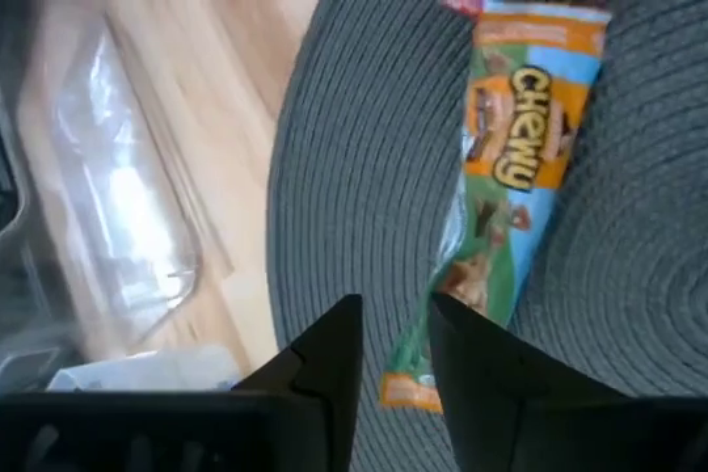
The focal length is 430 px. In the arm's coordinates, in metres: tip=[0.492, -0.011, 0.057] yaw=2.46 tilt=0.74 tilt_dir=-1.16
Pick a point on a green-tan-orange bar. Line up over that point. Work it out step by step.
Green-tan-orange bar: at (494, 216)
Where the gripper would land: (488, 289)
Offset right in the image ≈ 0.012 m
Offset up in the image ≈ 0.025 m
Image right, in the arm's axes = (cos(yaw), sin(yaw)) = (cos(2.46), sin(2.46)) = (-0.777, 0.630)
Image up, in the arm's axes = (-sin(yaw), cos(yaw)) = (-0.630, -0.777)
Move = offset right * image right + offset up * image up = 0.012 * (-0.777, 0.630) + 0.025 * (-0.630, -0.777) = (-0.025, -0.012) m
Goal = tip + move = (0.492, -0.011) + (-0.025, -0.012) = (0.467, -0.023) m
Distance to move = sqrt((-0.025)^2 + (-0.012)^2) = 0.028 m
Already lined up (within 0.02 m)? 0.028 >= 0.02, so no
